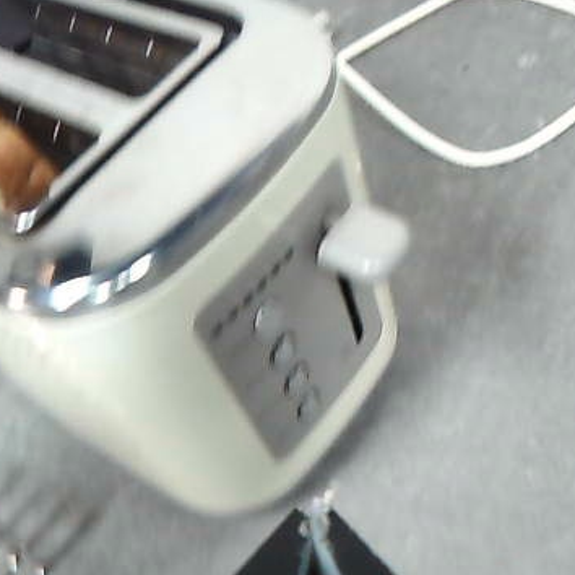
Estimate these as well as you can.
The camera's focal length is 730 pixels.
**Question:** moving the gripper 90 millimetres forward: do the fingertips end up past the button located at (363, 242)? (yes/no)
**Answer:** No

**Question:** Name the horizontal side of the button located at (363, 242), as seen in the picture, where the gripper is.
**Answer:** Left

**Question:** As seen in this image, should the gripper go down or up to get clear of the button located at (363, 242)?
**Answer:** Down

